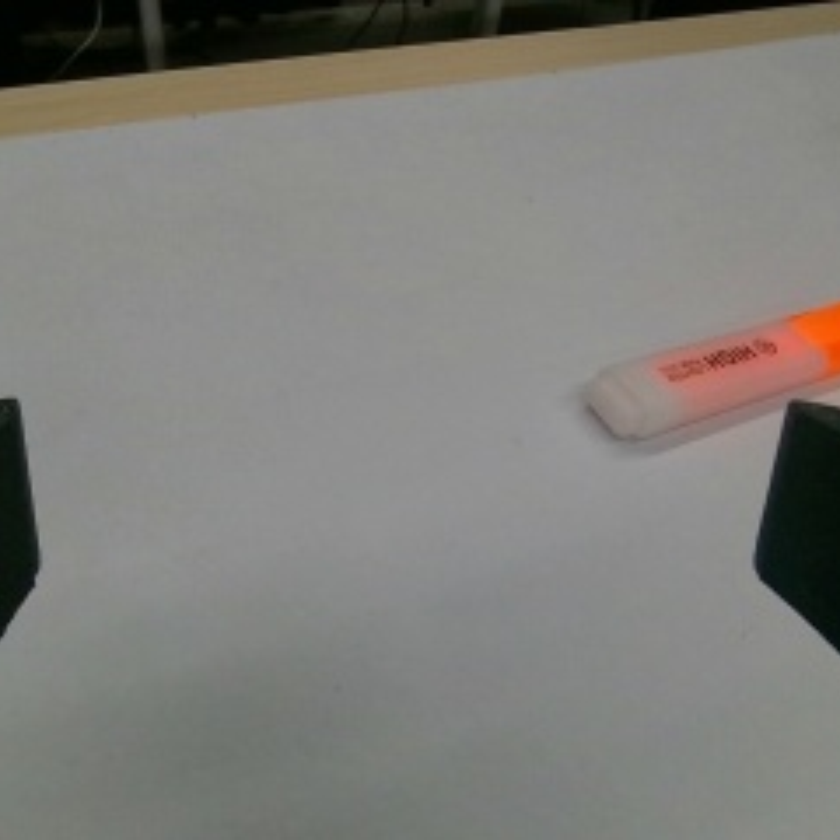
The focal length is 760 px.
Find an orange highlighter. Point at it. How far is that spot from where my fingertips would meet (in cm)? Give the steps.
Where the fingertips would meet: pixel (411, 470), depth ≈ 11.4 cm
Orange highlighter: pixel (754, 365), depth ≈ 24.2 cm
Forward = object depth − fingertip depth = 24.2 − 11.4 = 12.8 cm
Right of the fingertips ≈ 12.1 cm
Down from the fingertips ≈ -2.5 cm
Total distance = √(forward² + right² + down²) = √(12.8² + 12.1² + (-2.5)²) = 17.8 cm
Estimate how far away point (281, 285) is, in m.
0.276
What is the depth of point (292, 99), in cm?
41.2
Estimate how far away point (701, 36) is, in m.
0.510
